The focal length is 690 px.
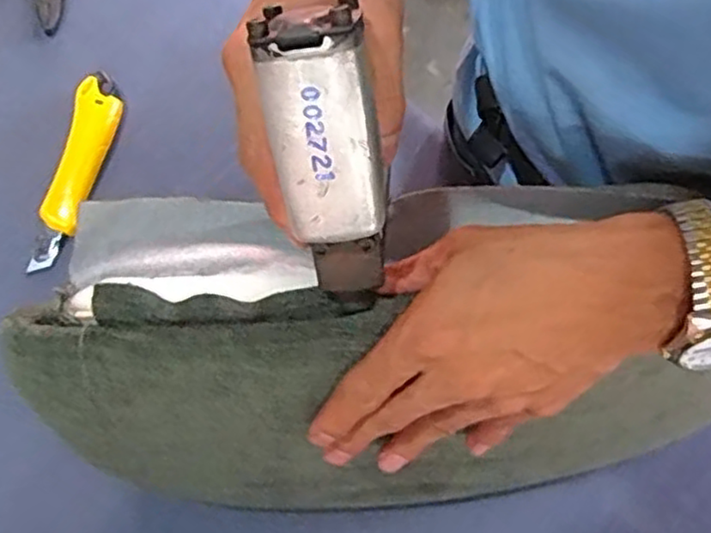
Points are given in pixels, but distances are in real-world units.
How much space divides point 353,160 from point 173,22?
1.338ft

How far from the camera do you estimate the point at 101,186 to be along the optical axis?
0.541 meters

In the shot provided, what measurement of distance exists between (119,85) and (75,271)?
0.281 meters

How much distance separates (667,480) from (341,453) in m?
0.252

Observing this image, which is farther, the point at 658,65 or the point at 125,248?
the point at 125,248

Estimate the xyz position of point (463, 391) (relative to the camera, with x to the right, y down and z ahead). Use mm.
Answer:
(45, 52, 298)

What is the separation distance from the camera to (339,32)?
242mm

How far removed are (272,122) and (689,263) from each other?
163 millimetres

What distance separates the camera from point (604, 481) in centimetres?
47.5

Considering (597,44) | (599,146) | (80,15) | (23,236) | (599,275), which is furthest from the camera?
(80,15)

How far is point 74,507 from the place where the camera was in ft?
1.582

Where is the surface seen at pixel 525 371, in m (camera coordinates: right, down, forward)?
(0.069, 0.041, 0.285)

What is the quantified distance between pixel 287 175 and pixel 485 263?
3.51 inches

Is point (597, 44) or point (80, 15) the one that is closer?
point (597, 44)

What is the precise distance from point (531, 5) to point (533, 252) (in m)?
0.125

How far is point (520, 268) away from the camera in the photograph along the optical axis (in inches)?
11.03

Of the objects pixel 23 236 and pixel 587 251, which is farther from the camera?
pixel 23 236

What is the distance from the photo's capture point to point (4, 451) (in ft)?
1.604

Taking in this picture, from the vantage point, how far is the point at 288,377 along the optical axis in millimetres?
327

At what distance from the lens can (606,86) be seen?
1.014ft

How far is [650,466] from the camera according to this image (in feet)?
1.562

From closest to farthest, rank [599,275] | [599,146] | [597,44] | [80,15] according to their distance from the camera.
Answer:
1. [599,275]
2. [597,44]
3. [599,146]
4. [80,15]

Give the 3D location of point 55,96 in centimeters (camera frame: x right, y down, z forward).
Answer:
(-25.0, -14.3, 56.1)
